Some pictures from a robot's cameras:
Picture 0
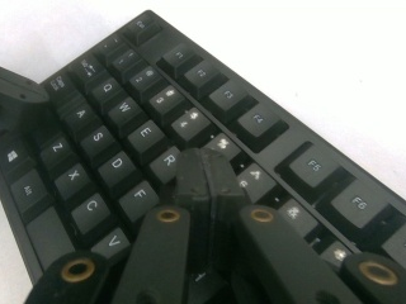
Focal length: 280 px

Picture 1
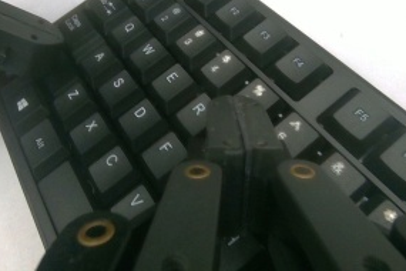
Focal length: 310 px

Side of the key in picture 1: left.
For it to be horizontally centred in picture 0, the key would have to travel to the right.
